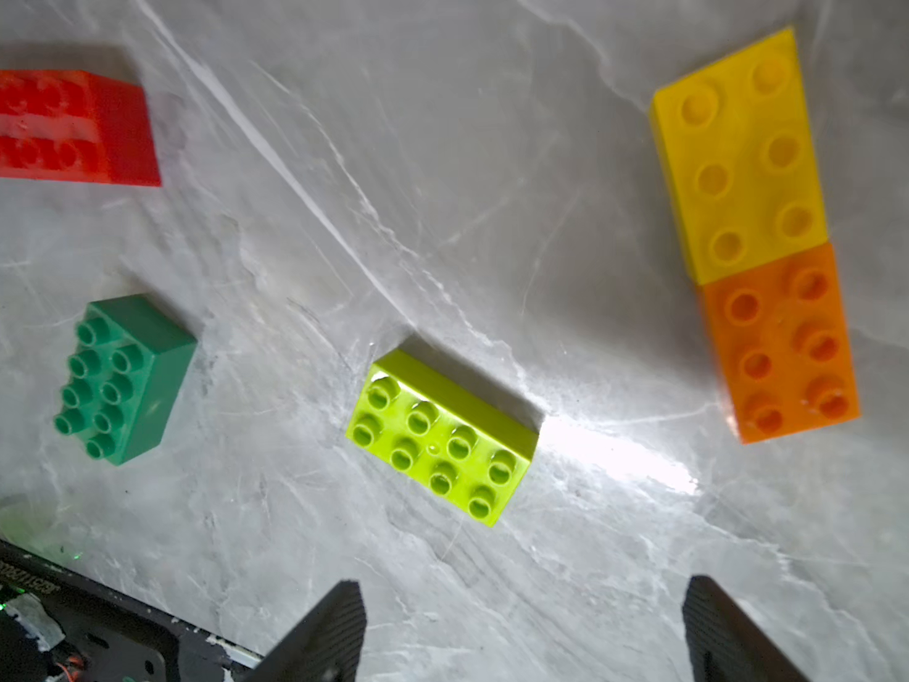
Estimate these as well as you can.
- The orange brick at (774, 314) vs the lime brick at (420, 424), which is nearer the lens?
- the orange brick
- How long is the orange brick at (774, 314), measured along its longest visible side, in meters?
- 0.047 m
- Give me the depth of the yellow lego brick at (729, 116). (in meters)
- 0.102 m
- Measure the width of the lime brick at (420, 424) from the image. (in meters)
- 0.036 m
